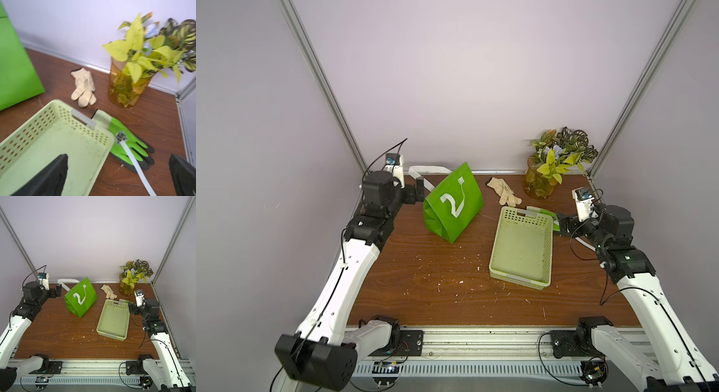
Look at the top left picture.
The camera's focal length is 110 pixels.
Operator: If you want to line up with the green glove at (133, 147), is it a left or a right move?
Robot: right
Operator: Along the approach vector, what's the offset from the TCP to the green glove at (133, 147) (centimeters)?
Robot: 19.0cm
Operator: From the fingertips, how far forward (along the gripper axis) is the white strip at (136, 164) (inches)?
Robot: 5.8in
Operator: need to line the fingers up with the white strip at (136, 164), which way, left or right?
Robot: right
